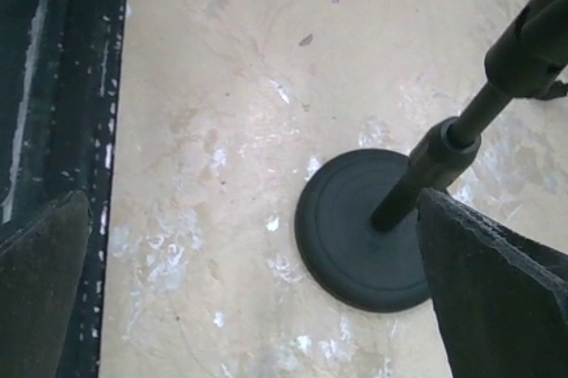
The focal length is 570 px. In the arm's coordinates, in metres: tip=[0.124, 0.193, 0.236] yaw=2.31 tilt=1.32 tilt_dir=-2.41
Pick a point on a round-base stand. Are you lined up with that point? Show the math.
Round-base stand: at (362, 261)
Spot straight below the gripper: (232, 357)
Error right in the picture ~ 0.081 m
Error up in the picture ~ 0.056 m
Picture right, in the arm's axes = (cos(yaw), sin(yaw)) = (cos(2.31), sin(2.31)) = (-0.674, 0.739)
Picture up, in the arm's axes = (-sin(yaw), cos(yaw)) = (-0.739, -0.674)
Move = error right * picture right + error up * picture up = 0.081 * (-0.674, 0.739) + 0.056 * (-0.739, -0.674) = (-0.096, 0.022) m
Target = tip + move = (0.124, 0.193) + (-0.096, 0.022) = (0.028, 0.215) m
Distance to move = sqrt((-0.096)**2 + 0.022**2) = 0.098 m
Lined up (within 0.02 m)? 0.098 >= 0.02, so no
